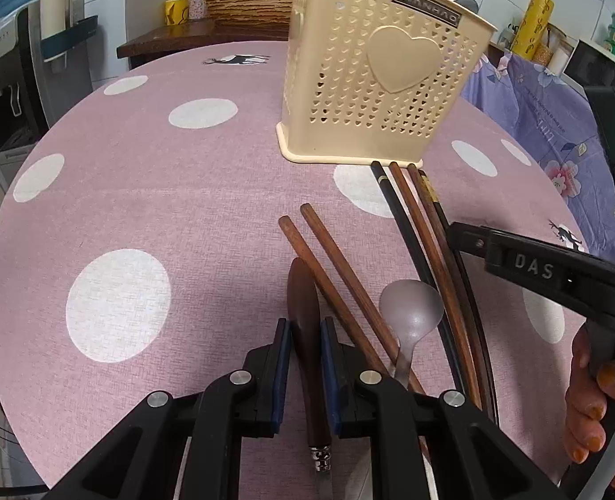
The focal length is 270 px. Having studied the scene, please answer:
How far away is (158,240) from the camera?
0.14 meters

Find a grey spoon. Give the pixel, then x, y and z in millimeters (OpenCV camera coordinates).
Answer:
[411, 309], at (58, 33, 142)

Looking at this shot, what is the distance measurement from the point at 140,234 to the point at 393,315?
0.512 ft

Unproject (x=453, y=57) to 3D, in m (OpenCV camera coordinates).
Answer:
(0.102, -0.136, 0.135)

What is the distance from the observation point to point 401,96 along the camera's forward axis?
165 millimetres

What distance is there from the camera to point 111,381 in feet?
0.31

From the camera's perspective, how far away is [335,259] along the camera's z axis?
0.505 ft

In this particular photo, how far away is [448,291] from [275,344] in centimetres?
11.7

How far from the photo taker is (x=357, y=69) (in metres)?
0.14

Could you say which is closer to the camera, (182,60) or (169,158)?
(169,158)

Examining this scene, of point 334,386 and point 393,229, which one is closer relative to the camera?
point 334,386

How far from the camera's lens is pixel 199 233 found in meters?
0.15

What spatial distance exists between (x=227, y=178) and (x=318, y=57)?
0.10m

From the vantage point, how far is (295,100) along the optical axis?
0.540 ft

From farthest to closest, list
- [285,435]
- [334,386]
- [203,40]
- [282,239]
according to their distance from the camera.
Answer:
[203,40]
[282,239]
[285,435]
[334,386]

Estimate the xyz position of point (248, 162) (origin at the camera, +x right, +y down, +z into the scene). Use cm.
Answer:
(-4.4, -6.7, 19.6)

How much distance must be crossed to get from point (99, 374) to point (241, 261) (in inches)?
4.00

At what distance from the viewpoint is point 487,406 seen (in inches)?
4.45
